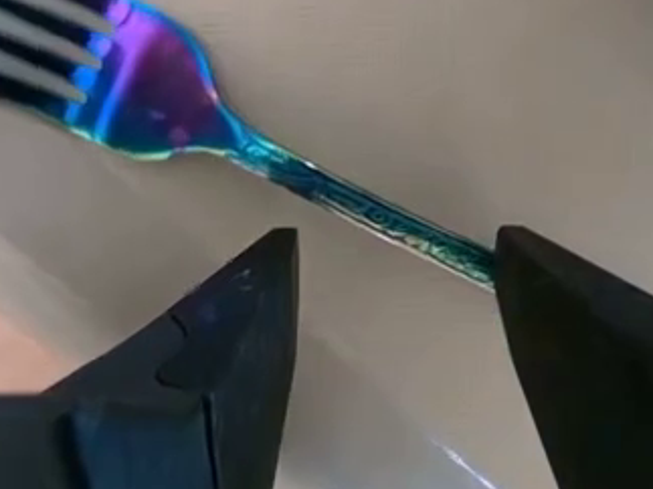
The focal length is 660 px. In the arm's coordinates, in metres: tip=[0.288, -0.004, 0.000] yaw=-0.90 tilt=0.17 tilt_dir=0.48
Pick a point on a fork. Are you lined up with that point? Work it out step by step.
Fork: pixel (158, 104)
Spot straight below the gripper: (387, 237)
Offset right in the image ≈ -0.040 m
Offset up in the image ≈ 0.025 m
Image right, in the arm's axes = (cos(yaw), sin(yaw)) = (cos(-0.90), sin(-0.90)) = (0.622, -0.783)
Image up, in the arm's axes = (-sin(yaw), cos(yaw)) = (0.783, 0.622)
Move = offset right × image right + offset up × image up = -0.040 × (0.622, -0.783) + 0.025 × (0.783, 0.622) = (-0.005, 0.047) m
Target = tip + move = (0.288, -0.004) + (-0.005, 0.047) = (0.283, 0.043) m
Distance to move = √((-0.005)² + 0.047²) = 0.047 m
Lined up (within 0.02 m)? 0.047 ≥ 0.02, so no
